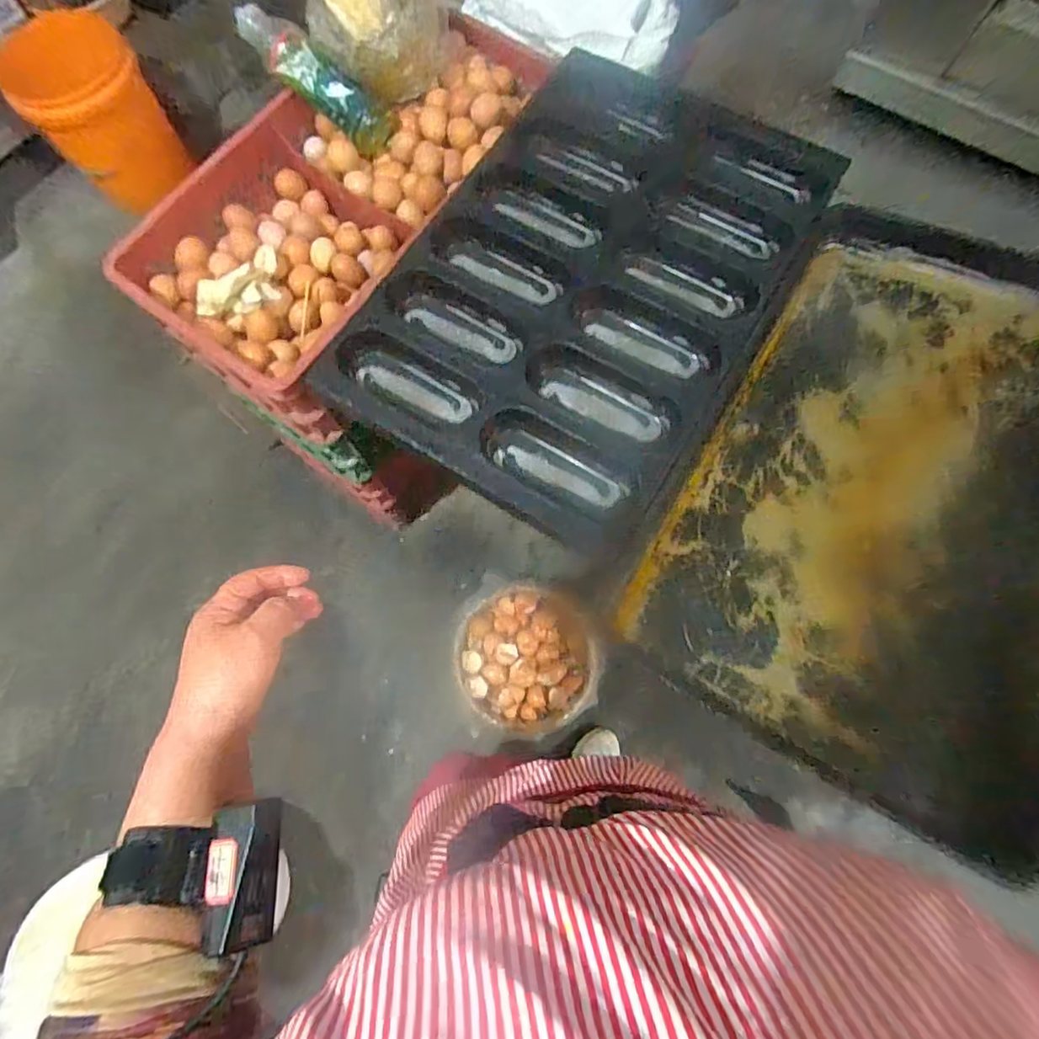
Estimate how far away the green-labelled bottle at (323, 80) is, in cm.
79.8
